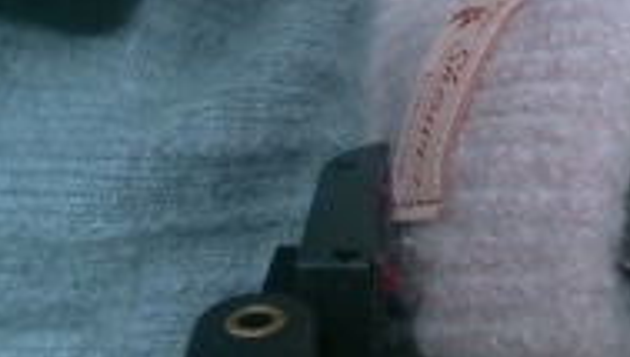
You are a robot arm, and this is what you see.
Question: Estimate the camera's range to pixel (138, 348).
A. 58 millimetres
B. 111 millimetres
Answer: B

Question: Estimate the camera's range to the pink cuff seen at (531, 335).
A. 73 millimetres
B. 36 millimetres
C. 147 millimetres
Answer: A

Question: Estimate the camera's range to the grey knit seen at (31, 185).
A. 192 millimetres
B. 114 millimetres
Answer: B

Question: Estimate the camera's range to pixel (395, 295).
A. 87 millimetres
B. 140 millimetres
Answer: A

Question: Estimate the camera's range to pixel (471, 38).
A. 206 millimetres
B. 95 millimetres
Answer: B

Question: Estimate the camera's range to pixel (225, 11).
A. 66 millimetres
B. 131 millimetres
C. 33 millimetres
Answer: B

